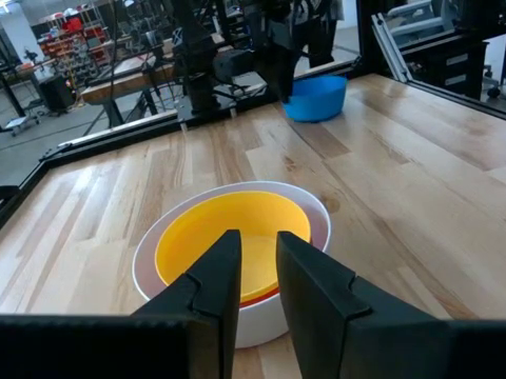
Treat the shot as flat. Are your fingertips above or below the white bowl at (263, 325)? Above
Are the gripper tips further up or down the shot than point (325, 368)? Up
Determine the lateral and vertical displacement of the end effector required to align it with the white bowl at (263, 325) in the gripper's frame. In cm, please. 1.2 centimetres to the right / 10.6 centimetres down
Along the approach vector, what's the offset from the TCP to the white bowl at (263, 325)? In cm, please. 8.8 centimetres
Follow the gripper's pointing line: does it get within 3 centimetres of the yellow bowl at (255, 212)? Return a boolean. False
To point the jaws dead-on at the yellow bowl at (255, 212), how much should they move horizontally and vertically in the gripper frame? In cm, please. 1.2 centimetres to the right / 6.5 centimetres down
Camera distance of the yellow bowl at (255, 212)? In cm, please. 30.6 centimetres
